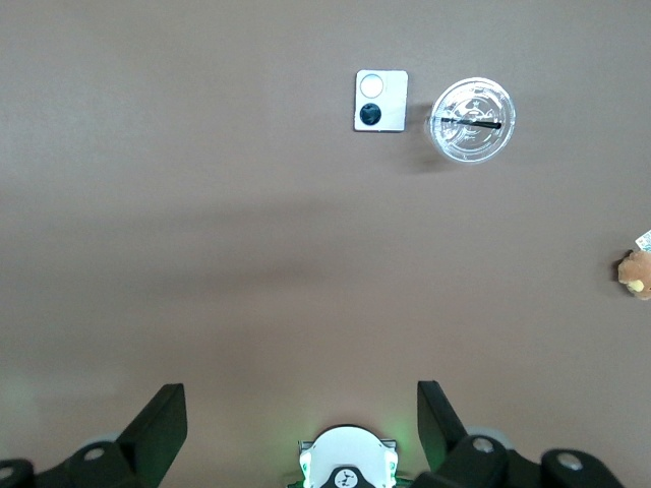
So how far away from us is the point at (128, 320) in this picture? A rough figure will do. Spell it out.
Seventy-one centimetres.

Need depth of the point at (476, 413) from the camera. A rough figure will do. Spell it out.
Seventy-three centimetres.

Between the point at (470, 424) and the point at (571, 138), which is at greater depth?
The point at (470, 424).

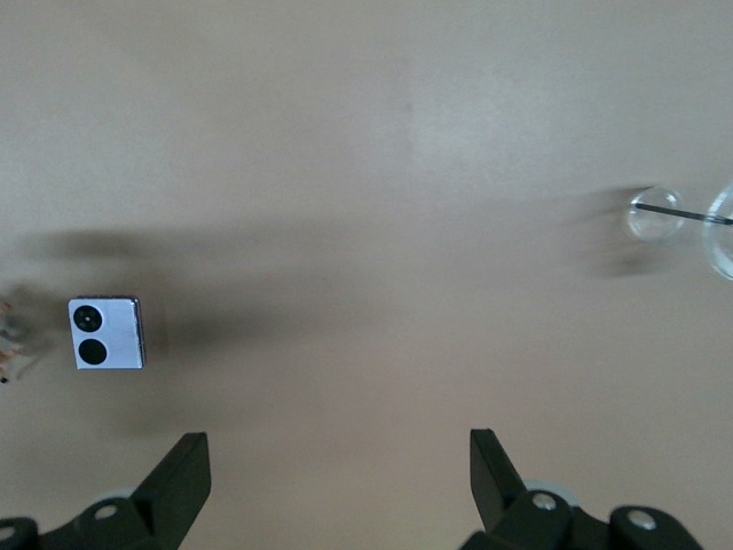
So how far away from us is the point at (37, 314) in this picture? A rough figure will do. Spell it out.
Fifty-one centimetres.

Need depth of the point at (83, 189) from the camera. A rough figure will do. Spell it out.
Forty-eight centimetres.

